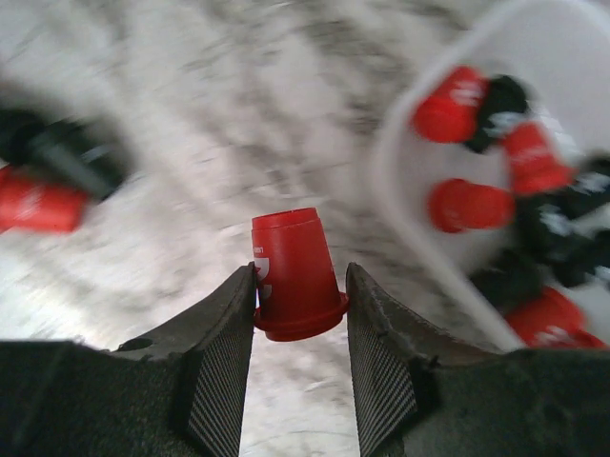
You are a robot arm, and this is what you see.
point 243,195 depth (from camera) (mm): 238
lens-to-point 341,113 distance (mm): 246
point 311,411 depth (mm): 247
